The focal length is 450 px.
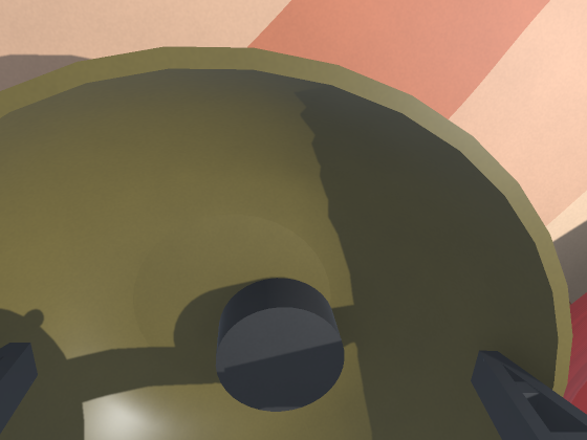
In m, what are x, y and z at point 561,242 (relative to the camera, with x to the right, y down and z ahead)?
(0.083, 0.007, 0.141)

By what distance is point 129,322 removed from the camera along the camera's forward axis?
0.433ft

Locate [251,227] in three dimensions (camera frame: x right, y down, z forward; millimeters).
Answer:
(-12, 2, 125)

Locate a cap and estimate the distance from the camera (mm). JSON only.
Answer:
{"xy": [278, 346], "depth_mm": 121}

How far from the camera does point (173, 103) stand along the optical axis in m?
0.09

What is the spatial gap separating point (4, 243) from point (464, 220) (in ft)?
0.33

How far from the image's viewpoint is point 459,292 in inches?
4.46

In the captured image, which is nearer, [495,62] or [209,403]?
[495,62]

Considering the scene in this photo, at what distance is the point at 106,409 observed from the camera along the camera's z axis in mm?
133

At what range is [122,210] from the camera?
115 mm

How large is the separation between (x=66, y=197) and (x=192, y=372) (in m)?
0.07

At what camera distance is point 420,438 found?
12.8 centimetres

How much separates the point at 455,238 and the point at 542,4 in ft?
0.21

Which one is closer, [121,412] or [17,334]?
[17,334]

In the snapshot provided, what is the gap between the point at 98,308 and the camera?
0.420 ft

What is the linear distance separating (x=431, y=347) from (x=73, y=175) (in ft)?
0.33

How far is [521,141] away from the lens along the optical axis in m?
0.13

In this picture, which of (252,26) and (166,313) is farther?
(166,313)

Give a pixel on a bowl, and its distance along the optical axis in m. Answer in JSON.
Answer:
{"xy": [211, 207], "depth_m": 0.121}
